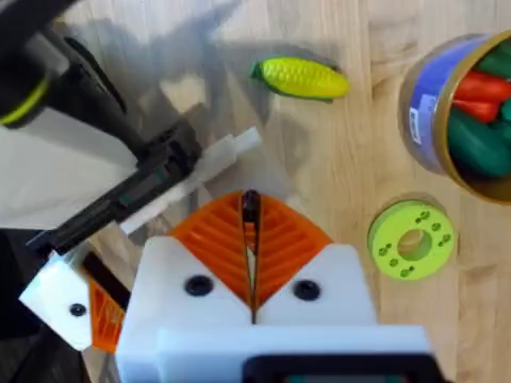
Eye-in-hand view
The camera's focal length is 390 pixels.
The vegetable at <296, 78> is approximately 34 millimetres in width.
The longest visible dimension of the vegetable at <296, 78> is 88 millimetres.
